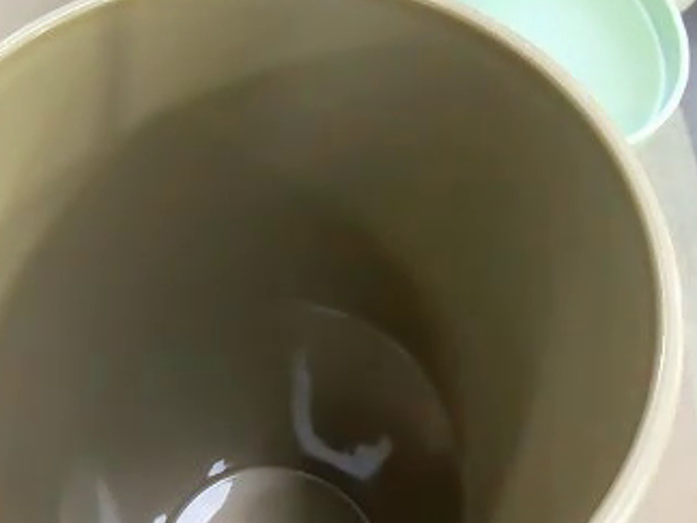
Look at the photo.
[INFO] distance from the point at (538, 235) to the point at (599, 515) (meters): 0.050
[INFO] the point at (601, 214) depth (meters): 0.095
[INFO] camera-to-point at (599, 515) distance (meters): 0.067
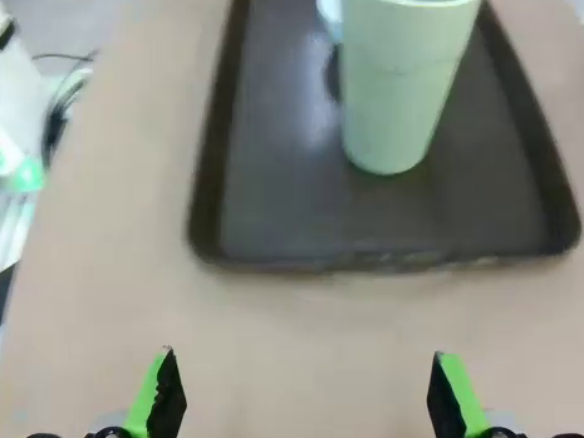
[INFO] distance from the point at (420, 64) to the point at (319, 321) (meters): 0.173
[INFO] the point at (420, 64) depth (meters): 0.242
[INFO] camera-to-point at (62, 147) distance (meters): 0.400
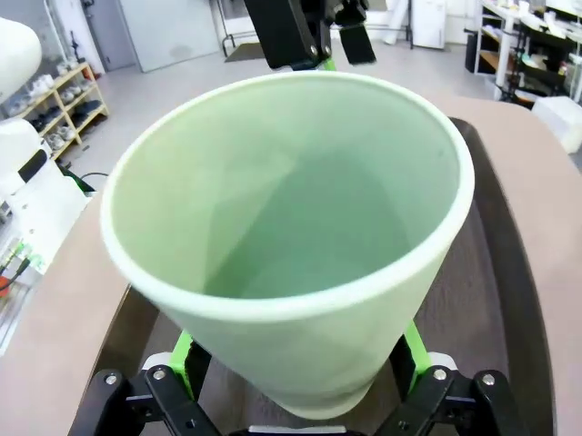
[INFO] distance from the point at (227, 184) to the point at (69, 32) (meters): 4.648
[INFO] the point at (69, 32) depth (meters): 2.902
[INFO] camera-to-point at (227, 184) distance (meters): 0.110
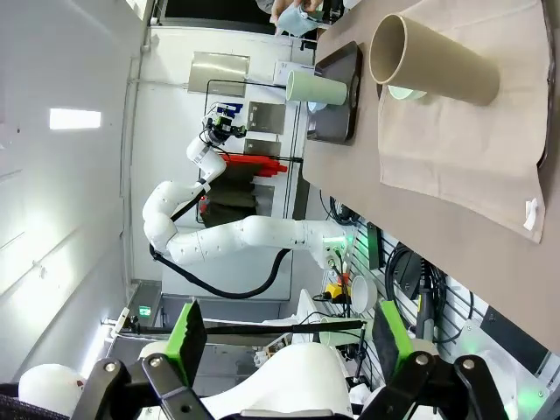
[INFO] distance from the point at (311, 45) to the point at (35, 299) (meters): 3.857
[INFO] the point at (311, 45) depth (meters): 3.417
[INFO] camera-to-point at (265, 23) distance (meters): 3.836
